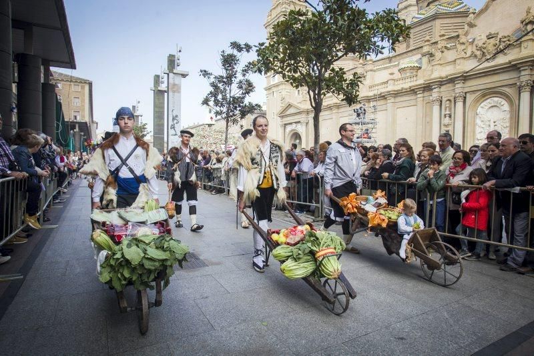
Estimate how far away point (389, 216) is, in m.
4.369
